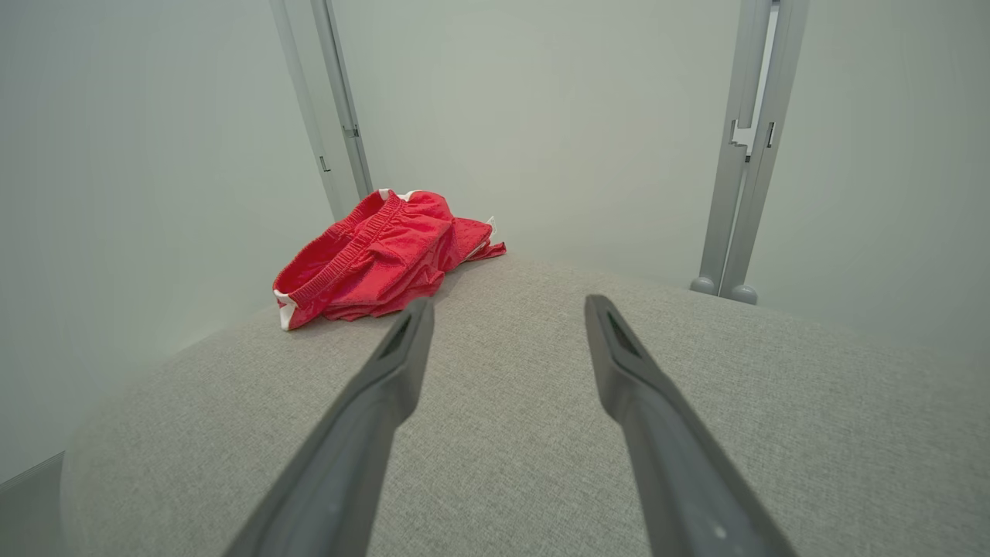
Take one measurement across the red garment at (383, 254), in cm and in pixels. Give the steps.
Actual size ≈ 21.8 cm
Edge pixels: (281, 314), (452, 215)
Size in pixels = √((452 - 281)² + (314 - 215)²) = 198 px
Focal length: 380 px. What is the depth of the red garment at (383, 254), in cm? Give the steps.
Distance = focal length × actual size / size in pixels = 380 × 21.8 / 198 = 41.8 cm
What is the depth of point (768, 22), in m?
0.49
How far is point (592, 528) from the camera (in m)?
0.20
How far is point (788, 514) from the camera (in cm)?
19.0
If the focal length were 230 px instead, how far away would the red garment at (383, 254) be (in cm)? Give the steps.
Distance = focal length × actual size / size in pixels = 230 × 21.8 / 198 = 25.3 cm
